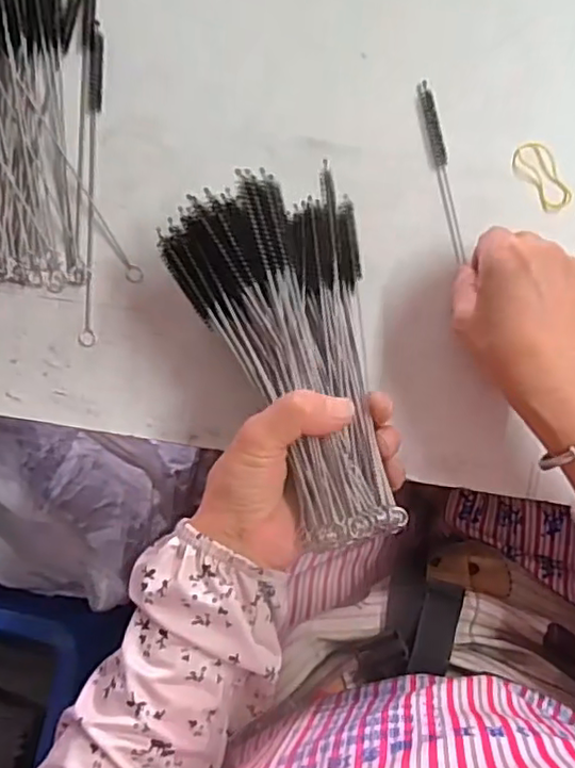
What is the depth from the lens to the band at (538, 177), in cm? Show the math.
Opposite edges: (518, 146), (567, 207)
Actual size across the line of sight ≈ 5.1 cm
Size in pixels = √((567 − 518)² + (207 − 146)²) = 78 px
Focal length ≈ 660 px
Depth = focal length × actual size / size in pixels = 660 × 5.1 / 78 = 43.2 cm
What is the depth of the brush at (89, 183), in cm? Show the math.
Opposite edges: (93, 20), (85, 346)
Actual size across the line of sight ≈ 20.4 cm
Size in pixels = √((93 − 85)² + (346 − 20)²) = 326 px
Depth = focal length × actual size / size in pixels = 660 × 20.4 / 326 = 41.3 cm
